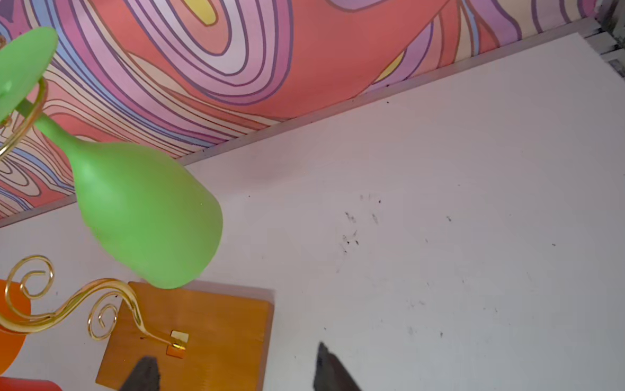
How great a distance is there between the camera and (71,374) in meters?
0.446

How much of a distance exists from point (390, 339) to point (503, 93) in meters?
0.316

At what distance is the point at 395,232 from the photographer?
1.461 ft

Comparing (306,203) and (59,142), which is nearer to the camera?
(59,142)

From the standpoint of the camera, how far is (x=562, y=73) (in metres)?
0.492

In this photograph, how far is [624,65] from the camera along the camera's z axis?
1.640 feet

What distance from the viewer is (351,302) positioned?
419 mm

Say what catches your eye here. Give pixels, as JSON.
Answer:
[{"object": "wine glass rack", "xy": [220, 383]}]

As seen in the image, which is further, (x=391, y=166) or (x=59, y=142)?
(x=391, y=166)

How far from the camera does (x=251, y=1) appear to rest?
1.383ft

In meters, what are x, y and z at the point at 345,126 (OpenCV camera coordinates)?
(0.042, -0.094, 0.532)

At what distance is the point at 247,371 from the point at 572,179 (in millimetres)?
387

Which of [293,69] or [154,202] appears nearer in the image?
[154,202]

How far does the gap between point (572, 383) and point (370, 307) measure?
161 mm

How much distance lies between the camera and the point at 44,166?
1.859ft

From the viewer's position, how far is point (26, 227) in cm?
60.8

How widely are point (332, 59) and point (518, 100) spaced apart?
0.745 feet

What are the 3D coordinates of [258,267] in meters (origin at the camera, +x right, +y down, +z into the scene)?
(-0.073, 0.086, 0.461)
